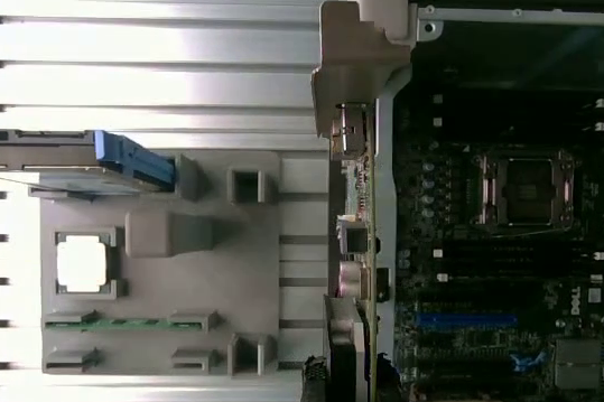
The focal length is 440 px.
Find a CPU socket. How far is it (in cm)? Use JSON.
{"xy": [527, 185], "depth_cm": 39.8}
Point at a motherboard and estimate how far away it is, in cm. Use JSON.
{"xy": [539, 230], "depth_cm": 40.0}
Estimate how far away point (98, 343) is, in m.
0.41
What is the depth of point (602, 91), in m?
0.40
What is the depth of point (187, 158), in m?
0.39
